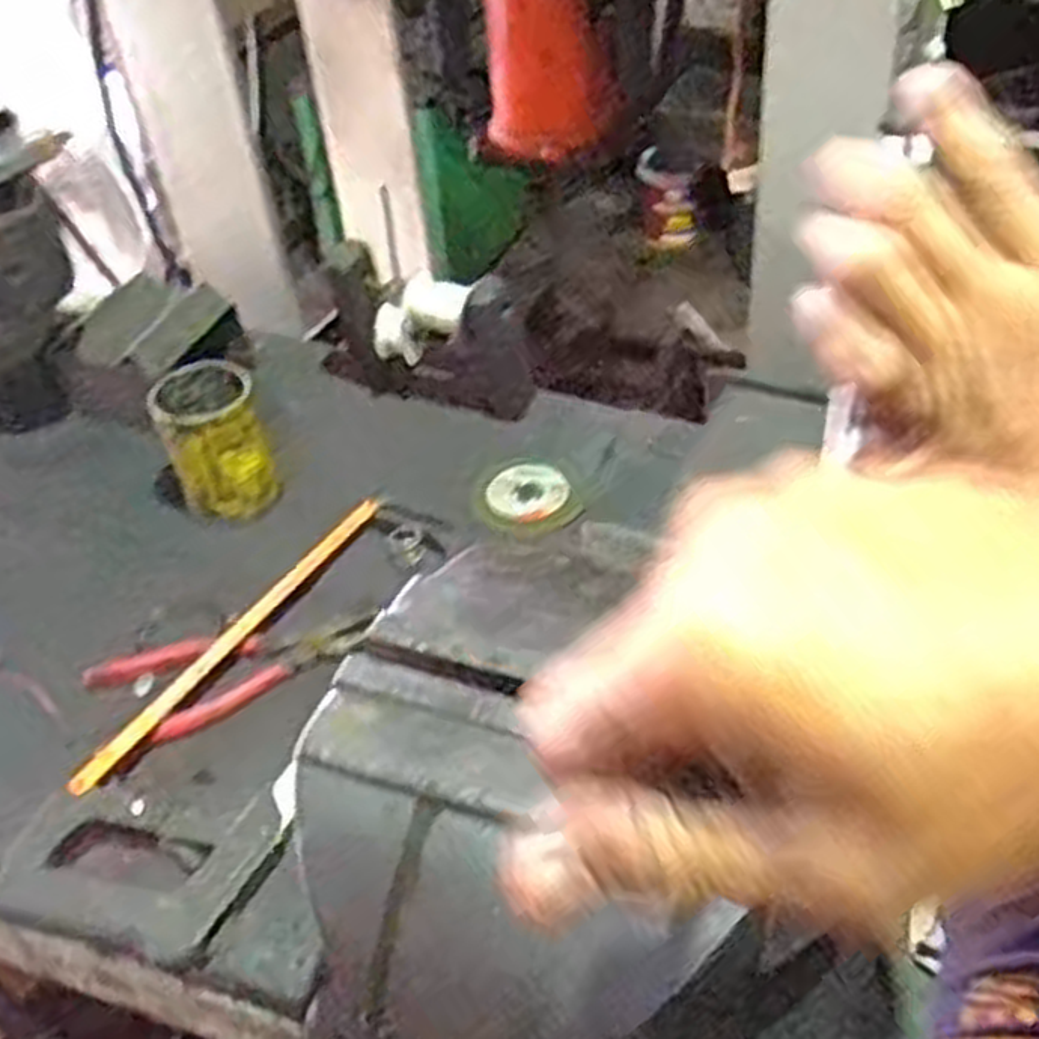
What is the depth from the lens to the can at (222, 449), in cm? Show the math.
Edges: (194, 361), (241, 520)
True size across the view ≈ 13.6 cm
Size in pixels = √((241 − 194)² + (520 − 361)²) = 166 px
Focal length ≈ 1110 px
Depth = focal length × true size ÷ size in pixels = 1110 × 13.6 ÷ 166 = 90.9 cm
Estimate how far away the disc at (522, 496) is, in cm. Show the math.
Edges: (483, 493), (571, 493)
True size across the view ≈ 7.6 cm
Size in pixels = 571 − 483 = 88 px
Depth = focal length × true size ÷ size in pixels = 1110 × 7.6 ÷ 88 = 95.9 cm
